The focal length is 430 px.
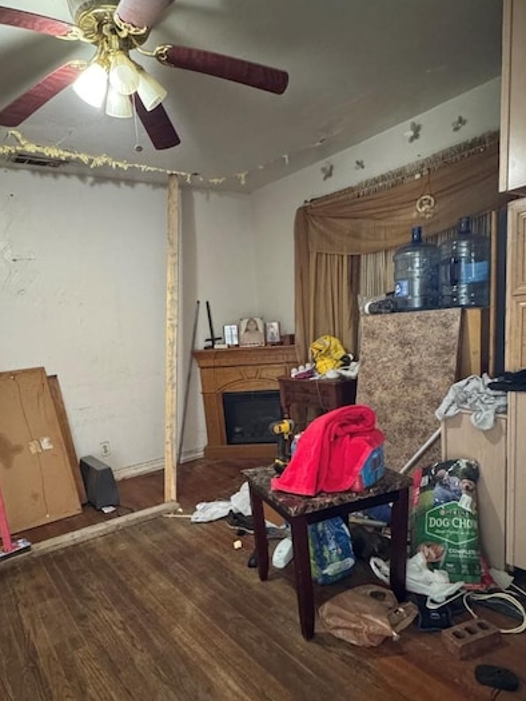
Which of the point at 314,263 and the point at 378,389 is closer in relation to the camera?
the point at 378,389

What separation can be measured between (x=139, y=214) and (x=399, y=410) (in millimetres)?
2801

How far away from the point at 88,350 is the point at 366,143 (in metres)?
2.73

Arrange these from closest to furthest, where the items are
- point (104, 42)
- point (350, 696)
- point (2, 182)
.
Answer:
point (350, 696) < point (104, 42) < point (2, 182)

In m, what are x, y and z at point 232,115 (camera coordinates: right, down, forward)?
(-0.19, -1.41, 2.90)

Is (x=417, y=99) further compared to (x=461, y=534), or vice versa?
(x=417, y=99)

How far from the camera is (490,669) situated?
4.64ft

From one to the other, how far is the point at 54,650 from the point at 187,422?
103 inches

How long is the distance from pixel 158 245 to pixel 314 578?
3.17 metres

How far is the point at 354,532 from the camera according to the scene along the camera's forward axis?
2348 mm

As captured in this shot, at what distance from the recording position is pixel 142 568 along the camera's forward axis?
2.30 m

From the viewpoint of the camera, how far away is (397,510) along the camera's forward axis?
1825 millimetres

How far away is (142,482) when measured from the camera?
370 centimetres

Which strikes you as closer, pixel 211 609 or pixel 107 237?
pixel 211 609

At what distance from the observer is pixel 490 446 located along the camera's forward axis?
6.58ft

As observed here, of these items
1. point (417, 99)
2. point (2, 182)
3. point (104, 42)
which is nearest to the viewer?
point (104, 42)

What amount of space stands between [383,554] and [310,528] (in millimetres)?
465

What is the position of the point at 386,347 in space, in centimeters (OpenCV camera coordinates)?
(83, 2, 295)

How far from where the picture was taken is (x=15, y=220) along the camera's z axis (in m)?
3.45

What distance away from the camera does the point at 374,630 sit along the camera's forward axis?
5.27 ft

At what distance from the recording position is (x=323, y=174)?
3.78 meters

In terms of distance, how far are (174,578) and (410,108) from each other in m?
3.17

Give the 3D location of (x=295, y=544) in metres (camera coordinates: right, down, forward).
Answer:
(0.13, 0.76, 1.60)
